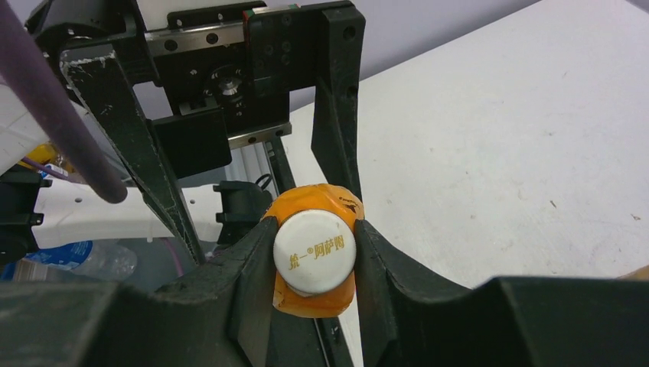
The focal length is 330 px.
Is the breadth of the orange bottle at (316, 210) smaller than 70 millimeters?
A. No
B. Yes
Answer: B
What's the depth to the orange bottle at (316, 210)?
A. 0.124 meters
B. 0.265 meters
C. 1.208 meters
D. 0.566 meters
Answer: A
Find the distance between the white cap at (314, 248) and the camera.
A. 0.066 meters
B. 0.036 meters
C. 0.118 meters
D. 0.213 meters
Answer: C
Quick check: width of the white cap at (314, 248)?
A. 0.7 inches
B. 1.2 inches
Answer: B
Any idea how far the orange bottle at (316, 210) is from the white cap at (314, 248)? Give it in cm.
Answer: 1.5 centimeters.
